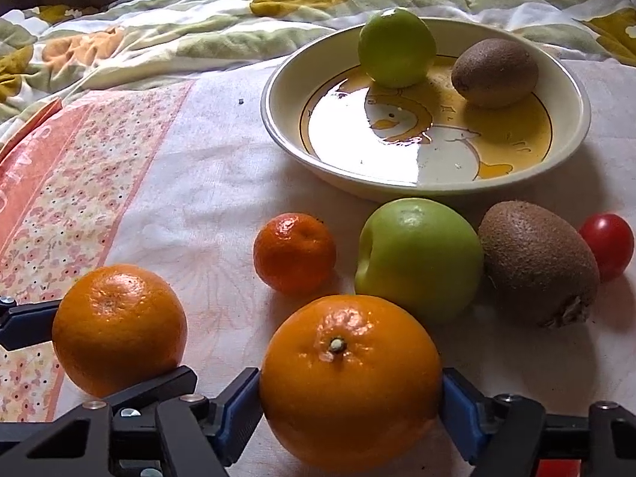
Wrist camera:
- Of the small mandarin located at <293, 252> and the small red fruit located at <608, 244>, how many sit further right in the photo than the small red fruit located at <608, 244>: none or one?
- None
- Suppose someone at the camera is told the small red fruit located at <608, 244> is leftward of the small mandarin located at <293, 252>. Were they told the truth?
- No
